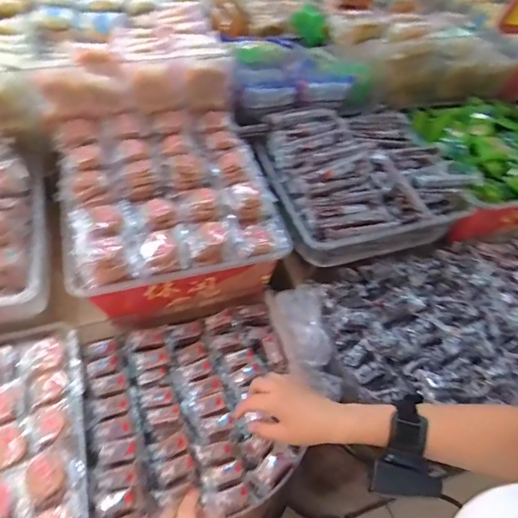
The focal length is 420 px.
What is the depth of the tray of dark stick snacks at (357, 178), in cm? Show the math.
Opposite edges: (265, 176), (476, 176)
Actual size: about 36.3 cm
Apparent size = 476 - 265 = 211 px
Distance from the camera = focal length * actual size / apparent size = 420 * 36.3 / 211 = 72.3 cm
